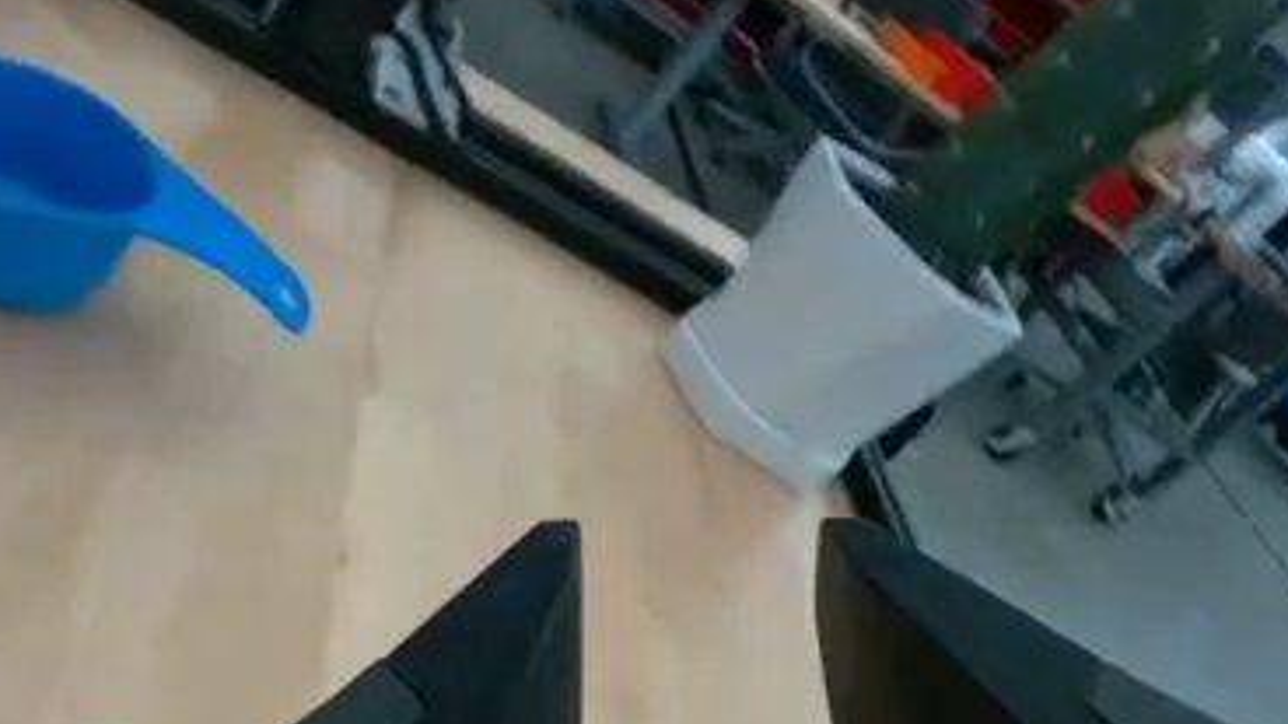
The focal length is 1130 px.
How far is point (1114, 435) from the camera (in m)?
3.95
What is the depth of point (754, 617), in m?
0.48
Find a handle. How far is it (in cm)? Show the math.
Location: (187, 222)
Endpoints: (154, 195), (306, 294)
Size in pixels = √((306 - 154)² + (294 - 195)²) = 181 px
Real size ≈ 5.8 cm
Distance from the camera = focal length × real size / size in pixels = 1130 × 5.8 / 181 = 36.2 cm
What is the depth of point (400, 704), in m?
0.07
